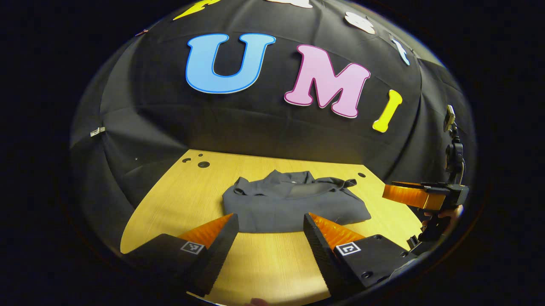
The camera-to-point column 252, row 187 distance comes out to 469 mm.
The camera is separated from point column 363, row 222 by 346 mm.
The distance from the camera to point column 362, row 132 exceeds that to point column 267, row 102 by 89 mm.
